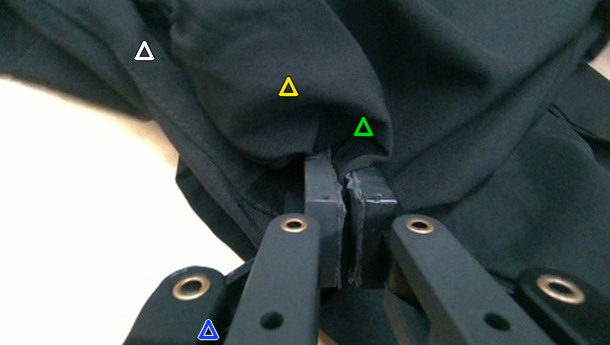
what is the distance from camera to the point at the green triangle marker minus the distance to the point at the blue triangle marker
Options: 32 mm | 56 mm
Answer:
56 mm
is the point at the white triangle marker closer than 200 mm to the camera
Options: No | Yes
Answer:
Yes
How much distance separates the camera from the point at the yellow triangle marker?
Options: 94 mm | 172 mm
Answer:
94 mm
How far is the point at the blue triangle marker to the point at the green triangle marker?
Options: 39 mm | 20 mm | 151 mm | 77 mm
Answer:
77 mm
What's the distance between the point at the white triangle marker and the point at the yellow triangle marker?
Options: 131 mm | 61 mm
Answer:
61 mm
